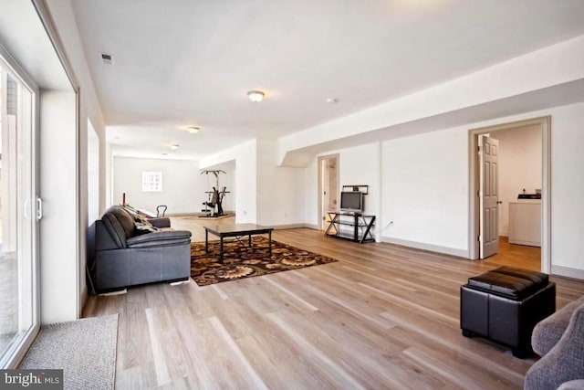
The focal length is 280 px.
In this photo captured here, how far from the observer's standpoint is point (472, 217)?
4660 mm

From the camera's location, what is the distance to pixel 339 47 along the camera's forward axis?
2906 millimetres

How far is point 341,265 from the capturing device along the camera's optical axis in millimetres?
4293

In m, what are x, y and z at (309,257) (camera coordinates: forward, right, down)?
(4.80, 0.30, 1.04)

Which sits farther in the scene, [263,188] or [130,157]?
[130,157]

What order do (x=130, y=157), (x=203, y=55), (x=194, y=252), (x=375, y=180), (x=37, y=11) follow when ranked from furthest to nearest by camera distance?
(x=130, y=157), (x=375, y=180), (x=194, y=252), (x=203, y=55), (x=37, y=11)

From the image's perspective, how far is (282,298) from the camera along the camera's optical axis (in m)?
2.99

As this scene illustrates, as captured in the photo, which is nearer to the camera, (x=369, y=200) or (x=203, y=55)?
(x=203, y=55)

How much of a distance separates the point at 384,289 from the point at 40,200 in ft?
11.0

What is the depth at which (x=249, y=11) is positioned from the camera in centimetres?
231

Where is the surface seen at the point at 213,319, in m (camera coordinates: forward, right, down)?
(2.50, -0.69, 1.09)

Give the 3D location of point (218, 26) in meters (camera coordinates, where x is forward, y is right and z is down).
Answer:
(2.52, -0.65, -1.49)

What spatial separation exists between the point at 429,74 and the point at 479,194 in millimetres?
2382

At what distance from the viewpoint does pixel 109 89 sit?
4.12 meters

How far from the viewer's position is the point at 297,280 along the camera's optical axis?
3559 mm

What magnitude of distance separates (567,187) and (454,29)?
279 cm

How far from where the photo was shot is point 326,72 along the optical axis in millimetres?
3510

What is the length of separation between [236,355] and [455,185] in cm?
453

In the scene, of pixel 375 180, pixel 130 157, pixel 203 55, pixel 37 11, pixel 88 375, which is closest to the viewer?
pixel 37 11

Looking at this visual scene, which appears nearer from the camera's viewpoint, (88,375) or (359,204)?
(88,375)

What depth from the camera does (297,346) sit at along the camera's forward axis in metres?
2.05

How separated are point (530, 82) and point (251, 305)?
3.74 m

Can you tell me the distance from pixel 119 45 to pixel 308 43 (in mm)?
1910
